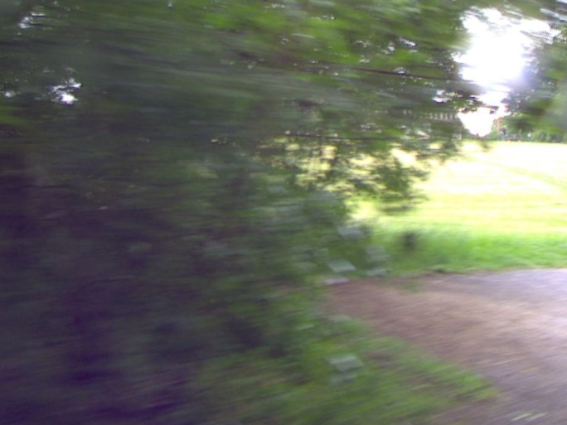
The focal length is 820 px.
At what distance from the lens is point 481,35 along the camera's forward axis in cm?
1039

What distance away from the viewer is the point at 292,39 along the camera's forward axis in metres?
6.47

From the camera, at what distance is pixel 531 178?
1624 inches

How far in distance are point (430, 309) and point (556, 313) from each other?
1586 mm

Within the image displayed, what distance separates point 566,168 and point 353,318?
42145 mm

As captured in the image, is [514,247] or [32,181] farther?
[514,247]

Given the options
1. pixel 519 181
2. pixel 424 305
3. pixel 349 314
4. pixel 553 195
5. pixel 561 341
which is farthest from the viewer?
pixel 519 181

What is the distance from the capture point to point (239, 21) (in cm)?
634

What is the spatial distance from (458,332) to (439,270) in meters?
5.64

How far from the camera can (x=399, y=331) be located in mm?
9401

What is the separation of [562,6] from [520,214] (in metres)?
22.7

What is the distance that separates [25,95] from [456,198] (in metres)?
25.7

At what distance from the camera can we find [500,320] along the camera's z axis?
10.2 m

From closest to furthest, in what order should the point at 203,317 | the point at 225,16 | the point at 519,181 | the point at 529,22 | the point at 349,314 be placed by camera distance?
1. the point at 529,22
2. the point at 225,16
3. the point at 203,317
4. the point at 349,314
5. the point at 519,181

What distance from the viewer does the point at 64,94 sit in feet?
20.1

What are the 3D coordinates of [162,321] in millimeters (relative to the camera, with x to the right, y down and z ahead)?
(-1254, 1080, 8414)

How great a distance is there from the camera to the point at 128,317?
24.2 ft

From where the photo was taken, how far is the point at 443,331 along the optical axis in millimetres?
9430

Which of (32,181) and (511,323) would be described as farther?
(511,323)

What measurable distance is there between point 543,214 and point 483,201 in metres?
4.54

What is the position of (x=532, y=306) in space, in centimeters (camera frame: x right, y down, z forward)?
(319, 118, 1126)

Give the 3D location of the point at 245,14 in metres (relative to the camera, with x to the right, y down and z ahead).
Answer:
(-0.30, -1.45, 6.24)

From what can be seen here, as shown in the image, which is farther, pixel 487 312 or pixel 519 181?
pixel 519 181
